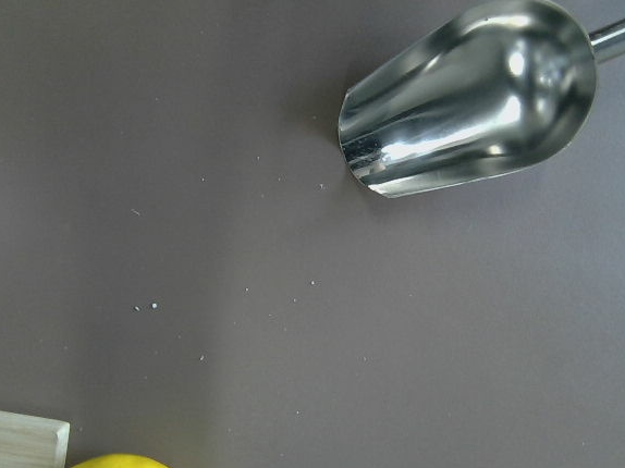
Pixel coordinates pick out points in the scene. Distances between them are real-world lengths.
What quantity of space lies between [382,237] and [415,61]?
111mm

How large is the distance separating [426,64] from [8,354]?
321 mm

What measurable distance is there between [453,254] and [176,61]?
0.218 m

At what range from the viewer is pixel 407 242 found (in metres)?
0.334

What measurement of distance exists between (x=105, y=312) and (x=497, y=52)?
0.960ft

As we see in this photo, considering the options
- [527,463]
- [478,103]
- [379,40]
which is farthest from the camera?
[527,463]

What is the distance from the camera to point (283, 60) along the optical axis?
323 millimetres

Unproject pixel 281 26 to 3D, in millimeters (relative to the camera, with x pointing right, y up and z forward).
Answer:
(-20, 131, 322)

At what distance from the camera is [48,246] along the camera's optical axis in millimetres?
324

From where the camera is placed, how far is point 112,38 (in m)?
0.318

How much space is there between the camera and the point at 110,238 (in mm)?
326

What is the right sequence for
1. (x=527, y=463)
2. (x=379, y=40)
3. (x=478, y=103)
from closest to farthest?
1. (x=478, y=103)
2. (x=379, y=40)
3. (x=527, y=463)

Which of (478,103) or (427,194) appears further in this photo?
(427,194)

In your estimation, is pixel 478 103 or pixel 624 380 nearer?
pixel 478 103

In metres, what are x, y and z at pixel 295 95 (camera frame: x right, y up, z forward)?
(-0.011, 0.089, 0.325)

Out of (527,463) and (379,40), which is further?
(527,463)

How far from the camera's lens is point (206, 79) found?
1.055ft

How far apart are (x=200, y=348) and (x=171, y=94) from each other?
16.5cm

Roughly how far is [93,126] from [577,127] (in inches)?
11.57

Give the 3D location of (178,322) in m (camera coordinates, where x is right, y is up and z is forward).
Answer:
(-0.088, -0.058, 0.331)

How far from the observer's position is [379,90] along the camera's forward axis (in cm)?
30.6

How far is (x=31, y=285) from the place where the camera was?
12.82 inches

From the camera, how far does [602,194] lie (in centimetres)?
33.6
